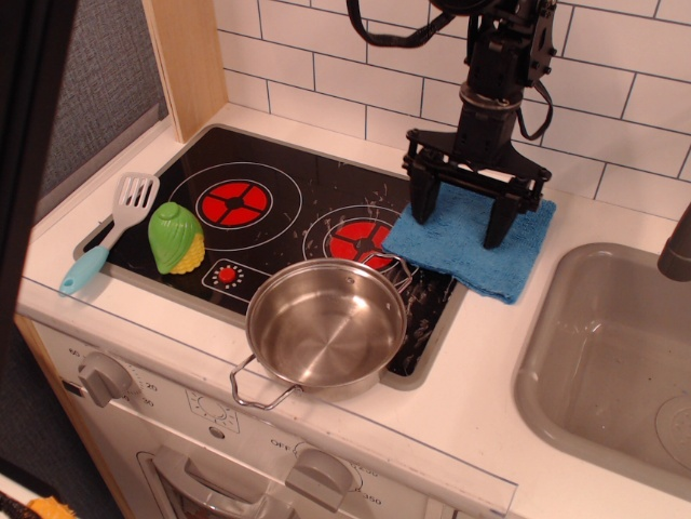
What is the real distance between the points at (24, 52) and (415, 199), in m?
0.352
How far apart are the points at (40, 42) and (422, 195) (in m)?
0.345
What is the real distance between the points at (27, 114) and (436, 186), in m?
0.363
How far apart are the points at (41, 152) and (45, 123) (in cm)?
0.7
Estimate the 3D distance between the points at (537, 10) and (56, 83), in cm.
29.9
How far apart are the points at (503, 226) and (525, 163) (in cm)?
4.5
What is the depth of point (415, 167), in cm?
46.5
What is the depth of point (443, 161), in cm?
48.0
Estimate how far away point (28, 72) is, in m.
0.152
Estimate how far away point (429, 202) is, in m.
0.488
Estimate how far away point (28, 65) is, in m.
0.151
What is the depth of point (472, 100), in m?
0.415
